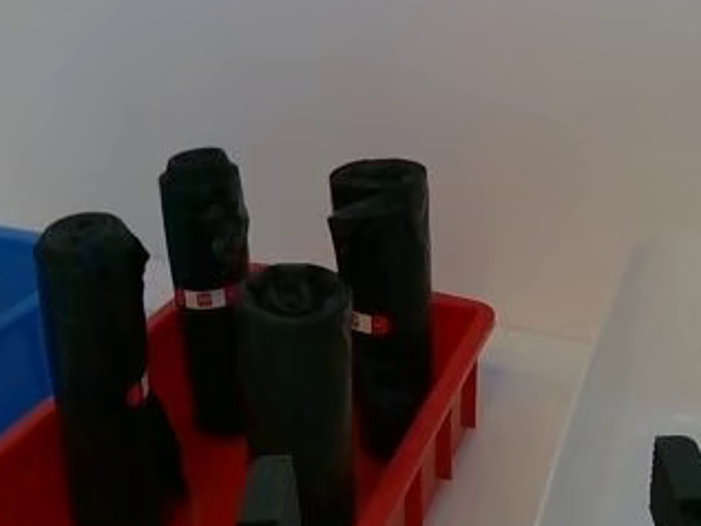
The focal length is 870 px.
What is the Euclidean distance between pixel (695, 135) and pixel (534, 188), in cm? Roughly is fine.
11 centimetres
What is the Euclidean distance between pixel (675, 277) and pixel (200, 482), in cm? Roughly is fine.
28 centimetres
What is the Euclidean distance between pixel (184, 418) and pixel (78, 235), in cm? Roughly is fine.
17 centimetres
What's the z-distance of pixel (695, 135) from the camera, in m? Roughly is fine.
0.49 metres
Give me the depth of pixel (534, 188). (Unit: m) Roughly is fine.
0.55 metres
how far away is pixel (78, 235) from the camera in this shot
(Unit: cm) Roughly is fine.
36 centimetres
